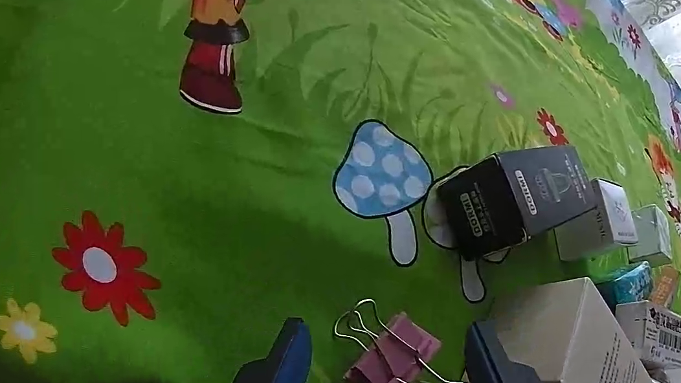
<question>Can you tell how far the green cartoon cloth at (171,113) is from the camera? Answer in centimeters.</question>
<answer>about 12.3 centimeters</answer>
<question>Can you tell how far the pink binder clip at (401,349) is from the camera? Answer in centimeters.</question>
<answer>about 13.0 centimeters</answer>
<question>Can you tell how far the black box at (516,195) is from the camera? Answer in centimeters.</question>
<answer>about 15.5 centimeters</answer>
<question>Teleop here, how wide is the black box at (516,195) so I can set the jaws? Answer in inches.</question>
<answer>about 1.4 inches</answer>
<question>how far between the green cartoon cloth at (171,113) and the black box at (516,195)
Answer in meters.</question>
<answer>about 0.135 meters</answer>
